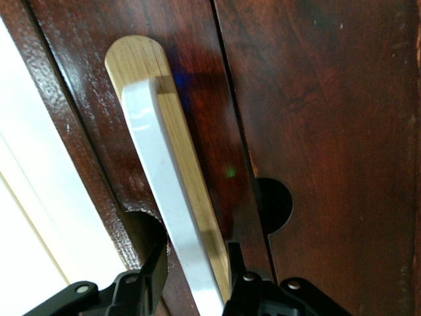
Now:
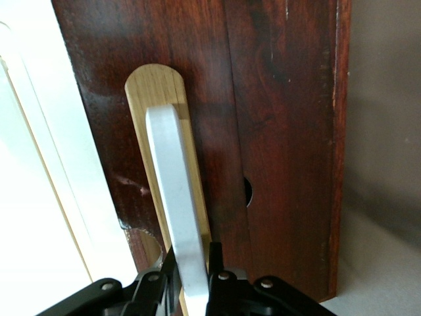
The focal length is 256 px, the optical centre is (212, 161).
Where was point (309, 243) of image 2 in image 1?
[382, 268]
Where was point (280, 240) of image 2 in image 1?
[338, 265]
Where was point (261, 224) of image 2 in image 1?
[309, 245]
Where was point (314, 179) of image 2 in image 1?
[387, 177]
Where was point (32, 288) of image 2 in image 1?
out of view
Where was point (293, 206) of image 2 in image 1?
[356, 217]
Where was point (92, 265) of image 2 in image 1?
hidden
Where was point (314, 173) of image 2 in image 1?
[387, 168]
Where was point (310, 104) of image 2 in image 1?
[377, 61]
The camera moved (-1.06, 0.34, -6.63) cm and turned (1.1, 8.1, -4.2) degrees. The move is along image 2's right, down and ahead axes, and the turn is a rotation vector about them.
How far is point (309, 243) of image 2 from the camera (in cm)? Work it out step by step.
In image 1: (382, 268)
Lens distortion: small
Corrected for the turn = (382, 268) rotated by (-1.1, -8.1, 4.2) degrees = (328, 276)
Disparity in y = 276 - 243 = 33 px
Pixels from centre = 276 - 161 = 115 px
Depth = (focal length × move down - pixels from centre × move ahead) / disparity = (256 × 0.34 - 115 × (-6.63)) / 33 = (87.04 - (-762.45)) / 33 = 849.49 / 33 = 25.7 cm
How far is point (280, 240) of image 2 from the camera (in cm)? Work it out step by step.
In image 1: (338, 265)
Lens distortion: small
Corrected for the turn = (338, 265) rotated by (-1.1, -8.1, 4.2) degrees = (289, 272)
Disparity in y = 272 - 240 = 32 px
Pixels from centre = 272 - 161 = 111 px
Depth = (focal length × move down - pixels from centre × move ahead) / disparity = (256 × 0.34 - 111 × (-6.63)) / 32 = (87.04 - (-735.93)) / 32 = 822.97 / 32 = 25.7 cm
